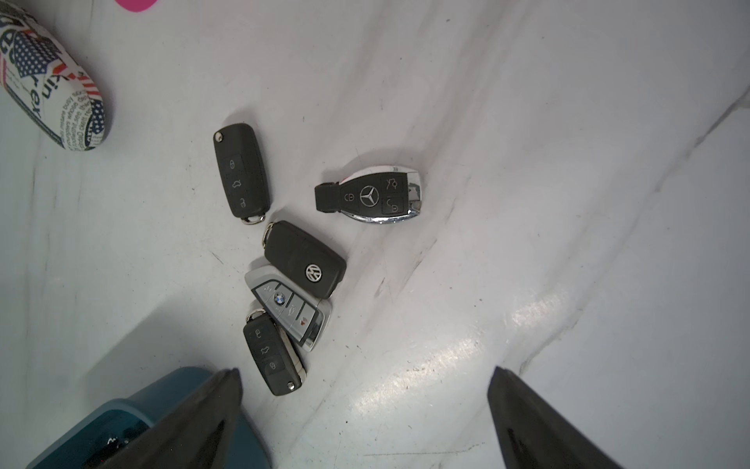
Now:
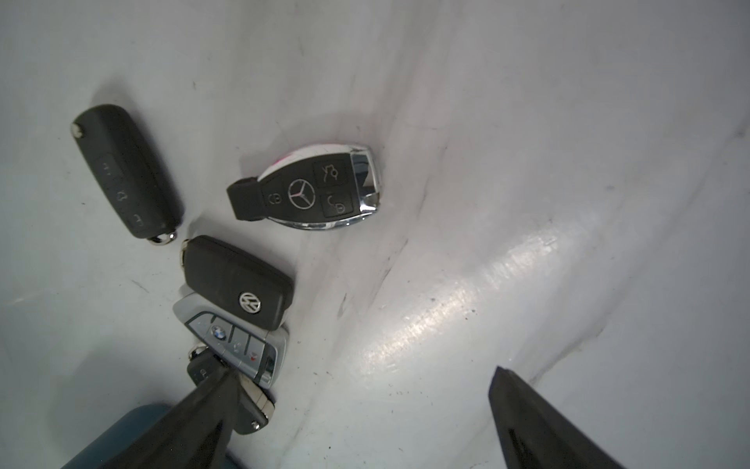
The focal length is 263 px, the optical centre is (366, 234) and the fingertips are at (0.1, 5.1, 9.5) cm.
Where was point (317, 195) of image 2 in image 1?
[380, 197]
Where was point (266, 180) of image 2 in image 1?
[346, 184]
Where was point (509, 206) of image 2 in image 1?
[511, 222]
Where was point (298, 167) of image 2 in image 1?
[370, 177]
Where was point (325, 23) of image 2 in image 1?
[399, 92]
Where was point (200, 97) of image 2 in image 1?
[304, 126]
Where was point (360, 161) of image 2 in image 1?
[413, 179]
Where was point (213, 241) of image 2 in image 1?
[292, 225]
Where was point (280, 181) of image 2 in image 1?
[356, 185]
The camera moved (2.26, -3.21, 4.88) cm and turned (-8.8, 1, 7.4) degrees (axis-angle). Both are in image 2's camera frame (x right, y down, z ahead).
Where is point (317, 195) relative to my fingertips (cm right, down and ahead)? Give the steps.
Same point in image 1: (380, 197)
Lens distortion: small
Without the rotation = (380, 197) rotated by (8.8, -1, -7.4) degrees = (368, 153)
Shift in x = 368 − 317 = 51 px
Pixels from centre = 368 − 366 = 2 px
Depth = (focal length × move right − pixels from centre × move ahead) ÷ shift = (263 × 2.26 − 2 × 4.88) ÷ 51 = (594.38 − 9.76) ÷ 51 = 584.62 ÷ 51 = 11.5 cm
Right of the camera = (x − centre x) × depth ÷ focal length = (317 − 366) × 11.5 ÷ 263 = -2.1 cm
Down from the camera = (y − centre y) × depth ÷ focal length = (195 − 234) × 11.5 ÷ 263 = -1.7 cm
From the fingertips = (right, down, depth) − fingertips = (-2.1, -1.7, 11.5) − (0.1, 5.1, 9.5) = (-2.2, -6.8, 2.0) cm
If I closed now, would that point be between the fingertips? no
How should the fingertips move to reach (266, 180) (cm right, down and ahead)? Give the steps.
Same point in image 1: (346, 184)
Lens distortion: small
Without the rotation = (346, 184) rotated by (8.8, -1, -7.4) degrees = (331, 144)
Shift in x = 331 − 266 = 65 px
Pixels from centre = 331 − 366 = -35 px
Depth = (focal length × move right − pixels from centre × move ahead) ÷ shift = (263 × 2.26 − (-35) × 4.88) ÷ 65 = (594.38 − (-170.8)) ÷ 65 = 765.18 ÷ 65 = 11.8 cm
Right of the camera ≈ -4.5 cm
Down from the camera ≈ -2.2 cm
From the fingertips = (right, down, depth) − fingertips = (-4.5, -2.2, 11.8) − (0.1, 5.1, 9.5) = (-4.6, -7.3, 2.3) cm
If I closed now, would that point be between the fingertips? no
